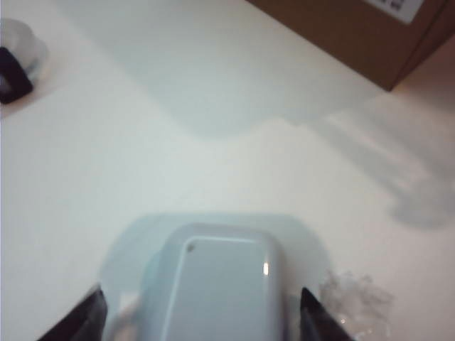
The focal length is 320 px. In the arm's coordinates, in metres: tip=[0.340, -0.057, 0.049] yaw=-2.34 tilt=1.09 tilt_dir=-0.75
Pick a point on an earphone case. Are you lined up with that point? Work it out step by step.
Earphone case: at (217, 288)
Where the gripper would land, going straight down: (202, 301)
Gap right in the picture ≈ 0.004 m
Gap up in the picture ≈ 0.004 m
Picture right, in the arm's axes = (cos(yaw), sin(yaw)) = (cos(-2.34), sin(-2.34)) = (-0.696, -0.718)
Picture up, in the arm's axes = (-sin(yaw), cos(yaw)) = (0.718, -0.696)
Move = gap right · picture right + gap up · picture up = 0.004 · (-0.696, -0.718) + 0.004 · (0.718, -0.696) = (0.000, -0.006) m
Goal = tip + move = (0.340, -0.057) + (0.000, -0.006) = (0.340, -0.063) m
Distance to move = √(0.000² + (-0.006)²) = 0.006 m
Lined up (within 0.02 m)? 0.006 < 0.02, so yes
